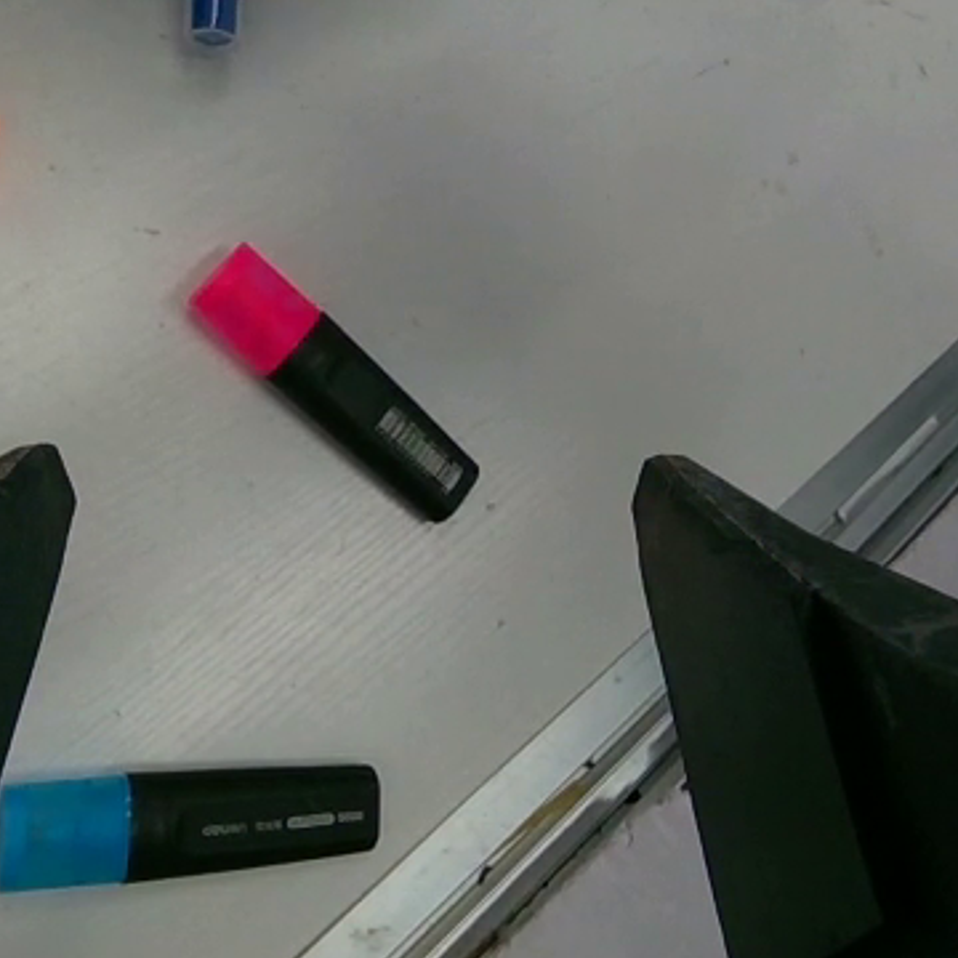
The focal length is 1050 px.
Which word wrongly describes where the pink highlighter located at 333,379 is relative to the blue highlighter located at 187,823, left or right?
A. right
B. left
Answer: B
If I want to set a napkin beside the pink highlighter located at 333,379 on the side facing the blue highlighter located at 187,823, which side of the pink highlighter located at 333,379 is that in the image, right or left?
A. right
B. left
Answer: B
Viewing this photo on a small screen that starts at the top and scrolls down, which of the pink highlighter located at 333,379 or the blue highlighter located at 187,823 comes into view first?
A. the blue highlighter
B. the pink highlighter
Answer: B
